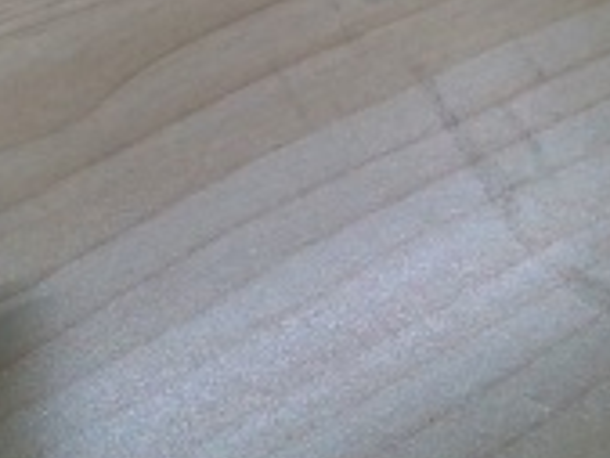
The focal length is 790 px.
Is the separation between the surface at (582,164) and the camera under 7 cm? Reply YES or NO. NO
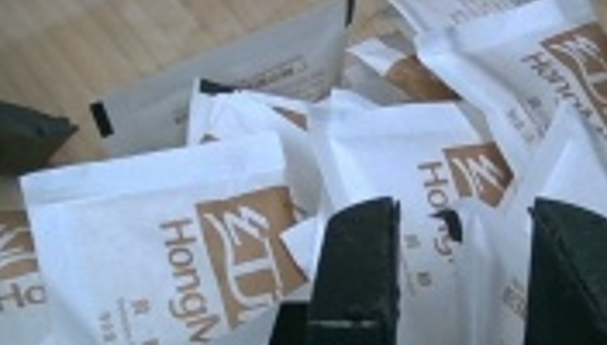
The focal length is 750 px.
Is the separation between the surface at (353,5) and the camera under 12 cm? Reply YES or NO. NO
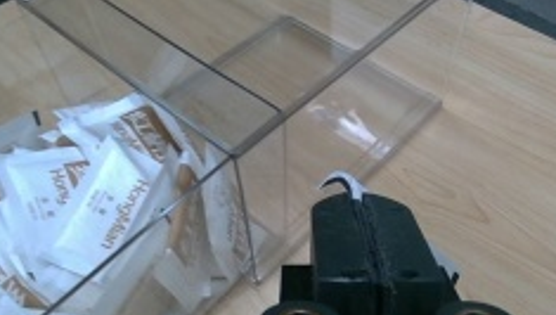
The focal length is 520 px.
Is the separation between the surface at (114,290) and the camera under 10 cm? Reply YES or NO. NO
